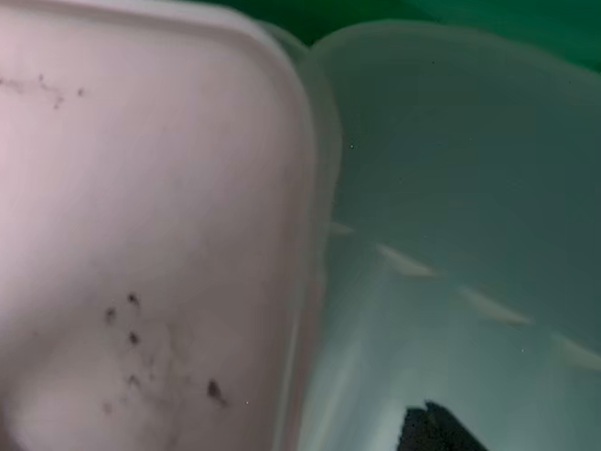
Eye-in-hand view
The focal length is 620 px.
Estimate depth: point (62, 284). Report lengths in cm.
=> 8.8cm
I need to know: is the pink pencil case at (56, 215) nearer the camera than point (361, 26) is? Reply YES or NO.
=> YES
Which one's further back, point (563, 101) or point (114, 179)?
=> point (563, 101)
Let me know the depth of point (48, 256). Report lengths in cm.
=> 8.8cm
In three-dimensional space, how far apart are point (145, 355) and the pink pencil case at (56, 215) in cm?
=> 2.2cm
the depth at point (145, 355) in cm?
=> 8.8cm
